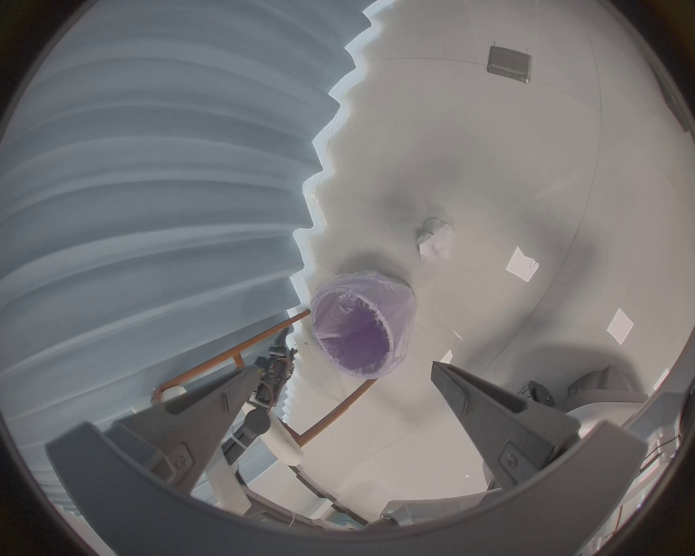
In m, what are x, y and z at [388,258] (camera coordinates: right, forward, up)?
(0.131, 0.583, 0.065)

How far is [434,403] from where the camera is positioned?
575 millimetres

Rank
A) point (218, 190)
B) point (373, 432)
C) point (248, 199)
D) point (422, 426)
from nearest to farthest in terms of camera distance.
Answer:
point (218, 190)
point (248, 199)
point (422, 426)
point (373, 432)

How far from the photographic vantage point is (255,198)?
52.7cm

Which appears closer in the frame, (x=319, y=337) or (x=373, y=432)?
(x=319, y=337)

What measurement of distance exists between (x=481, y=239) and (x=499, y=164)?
0.196m

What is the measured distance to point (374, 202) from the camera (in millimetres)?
569

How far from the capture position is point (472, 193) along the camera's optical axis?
1.295 ft

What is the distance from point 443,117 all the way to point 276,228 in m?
0.597

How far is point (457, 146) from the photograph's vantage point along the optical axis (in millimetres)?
384

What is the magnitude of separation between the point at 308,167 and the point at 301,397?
4.437 feet

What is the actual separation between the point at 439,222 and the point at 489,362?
434 mm

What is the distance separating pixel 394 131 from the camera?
0.469 metres

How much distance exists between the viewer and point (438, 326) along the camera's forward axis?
52.5 centimetres

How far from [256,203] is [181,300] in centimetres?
35.6

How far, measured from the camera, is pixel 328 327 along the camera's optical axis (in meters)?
0.468

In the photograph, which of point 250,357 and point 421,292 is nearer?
point 421,292

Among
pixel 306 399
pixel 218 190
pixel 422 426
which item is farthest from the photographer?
pixel 306 399

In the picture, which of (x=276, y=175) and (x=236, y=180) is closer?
(x=236, y=180)

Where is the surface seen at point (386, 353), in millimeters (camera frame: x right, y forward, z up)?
(85, 379, -159)

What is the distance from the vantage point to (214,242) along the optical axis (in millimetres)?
504

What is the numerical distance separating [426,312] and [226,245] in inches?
26.37

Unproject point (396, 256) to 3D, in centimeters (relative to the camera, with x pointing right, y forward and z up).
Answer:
(15.3, 56.5, 6.9)
